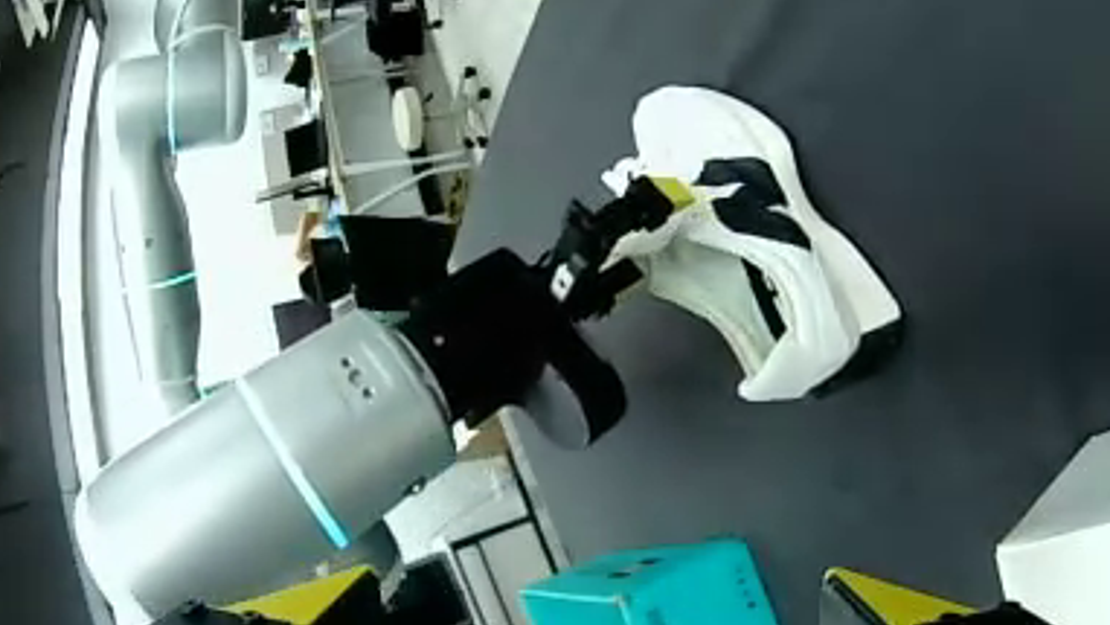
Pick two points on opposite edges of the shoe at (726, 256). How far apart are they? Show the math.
Real size: about 12.7 cm
Edge pixels: (675, 302), (804, 189)
Apparent size = sqrt((804 - 675)^2 + (302 - 189)^2) = 171 px
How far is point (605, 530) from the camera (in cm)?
92.6
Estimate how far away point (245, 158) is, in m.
3.434
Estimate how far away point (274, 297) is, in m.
3.277
